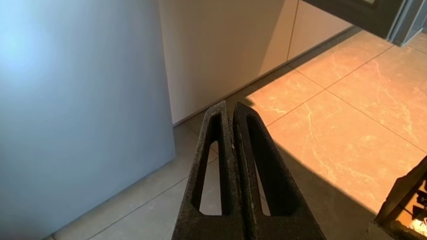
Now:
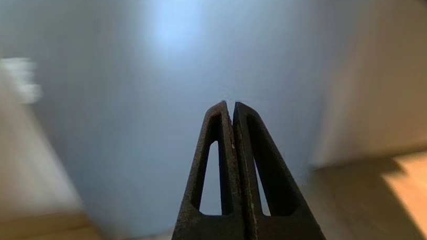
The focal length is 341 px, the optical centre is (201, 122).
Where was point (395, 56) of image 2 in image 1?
[204, 8]
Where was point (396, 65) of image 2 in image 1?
[209, 15]
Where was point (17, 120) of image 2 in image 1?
out of view
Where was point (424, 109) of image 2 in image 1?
[246, 47]
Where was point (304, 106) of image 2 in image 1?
[144, 66]
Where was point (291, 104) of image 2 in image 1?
[132, 67]
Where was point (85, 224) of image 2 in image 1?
out of view
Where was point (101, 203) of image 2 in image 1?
out of view
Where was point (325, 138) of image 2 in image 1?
[179, 94]
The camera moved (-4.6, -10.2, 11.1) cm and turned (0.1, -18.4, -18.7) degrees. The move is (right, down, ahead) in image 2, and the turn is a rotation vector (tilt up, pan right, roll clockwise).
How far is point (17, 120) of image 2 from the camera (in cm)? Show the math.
Same point in image 1: out of view, so can't triangulate
Estimated depth ≈ 71.2 cm
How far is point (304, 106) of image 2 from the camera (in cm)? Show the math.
Same point in image 1: (144, 66)
Lens distortion: small
With the camera's turn undone = (144, 66) rotated by (-0.1, 18.4, 18.7) degrees = (274, 69)
Parallax in y = 69 − 106 = -37 px
Pixels from centre = 69 − 122 = -53 px
Depth = (focal length × move down − pixels from centre × move ahead) / parallax = (341 × (-10.2) − (-53) × 11.1) / (-37) = (-3478.2 − (-588.3)) / (-37) = -2889.9 / (-37) = 78.1 cm
